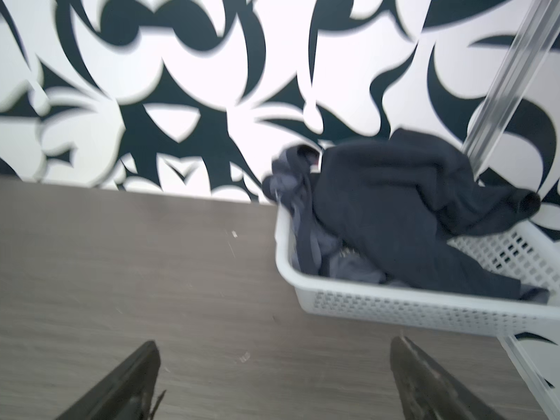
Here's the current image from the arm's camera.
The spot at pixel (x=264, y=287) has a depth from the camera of 35.9 cm.
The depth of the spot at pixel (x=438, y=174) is 34.3 cm.
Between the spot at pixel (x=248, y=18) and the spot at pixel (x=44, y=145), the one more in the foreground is the spot at pixel (x=248, y=18).
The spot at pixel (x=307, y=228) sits 28.8 cm from the camera.
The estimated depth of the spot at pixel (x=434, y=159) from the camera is 32.4 cm.
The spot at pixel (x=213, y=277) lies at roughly 37.1 cm from the camera.
